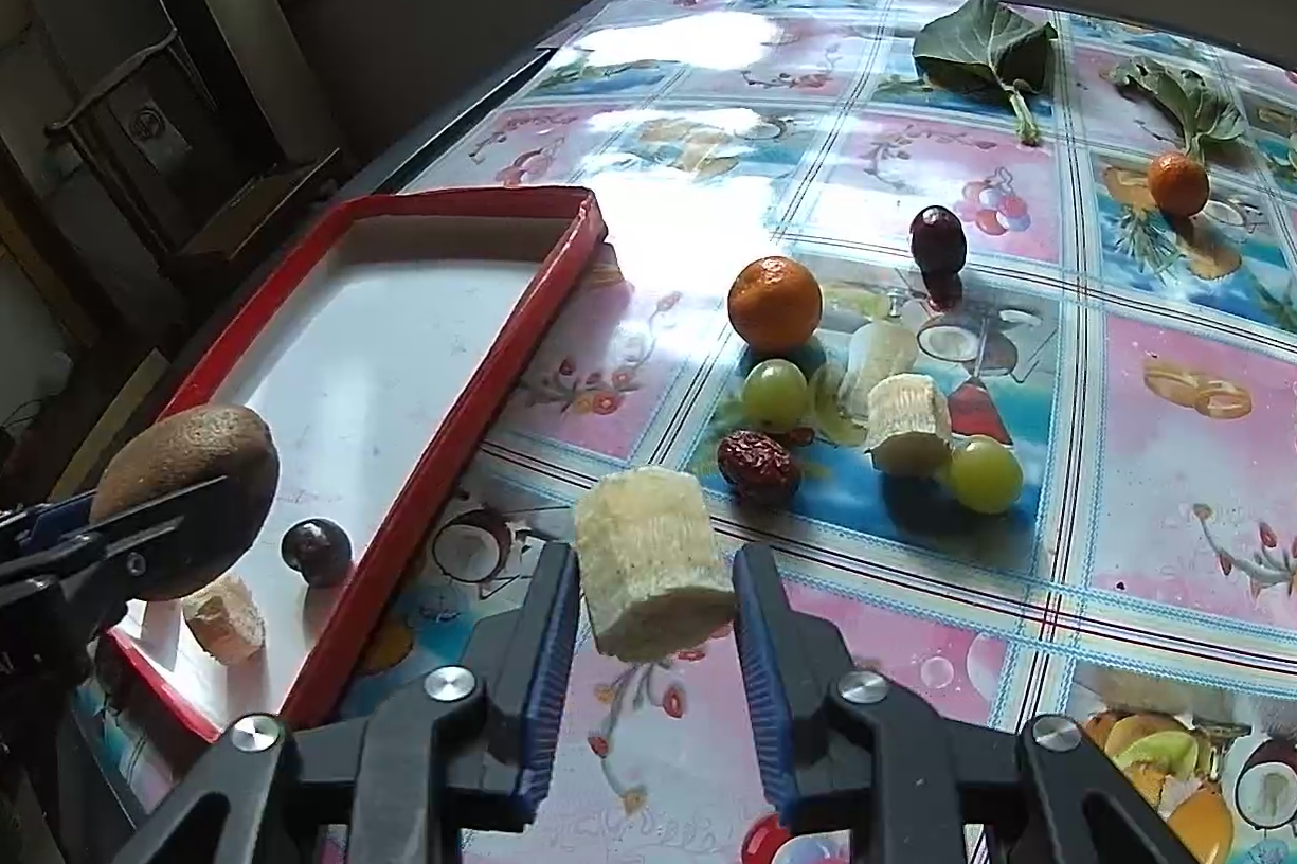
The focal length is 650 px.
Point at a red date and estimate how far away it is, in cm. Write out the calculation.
Location: (757, 462)
Edge pixels: (717, 460), (798, 482)
Apparent size = sqrt((798 - 717)**2 + (482 - 460)**2) = 84 px
Actual size ~ 2.7 cm
Depth = focal length * actual size / apparent size = 650 * 2.7 / 84 = 20.9 cm
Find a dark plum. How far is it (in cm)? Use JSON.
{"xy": [318, 552], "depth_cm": 21.1}
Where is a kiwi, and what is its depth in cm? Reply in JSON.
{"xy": [183, 467], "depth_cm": 12.9}
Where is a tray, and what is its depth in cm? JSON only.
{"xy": [490, 403], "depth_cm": 25.1}
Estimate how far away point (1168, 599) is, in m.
0.15
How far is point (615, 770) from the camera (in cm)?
16.5
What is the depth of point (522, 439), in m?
0.26
